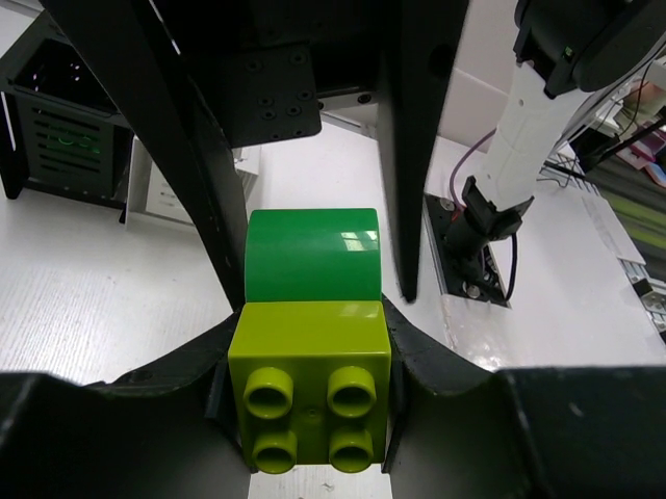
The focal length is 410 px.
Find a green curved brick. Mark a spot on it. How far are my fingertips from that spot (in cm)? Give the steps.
Where the fingertips would meet: pixel (320, 299), depth ≈ 14.9 cm
Green curved brick: pixel (312, 255), depth ≈ 9.3 cm
Ahead = object depth - fingertip depth = 9.3 - 14.9 = -5.6 cm
Right of the fingertips ≈ 0.1 cm
Down from the fingertips ≈ -1.6 cm
Straight-line distance = √(ahead² + right² + down²) = √((-5.6)² + 0.1² + (-1.6)²) = 5.8 cm
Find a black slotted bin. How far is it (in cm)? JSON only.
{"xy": [62, 125], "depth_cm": 34.2}
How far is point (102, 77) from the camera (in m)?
0.100
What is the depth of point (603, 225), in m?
0.944
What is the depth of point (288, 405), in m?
0.077
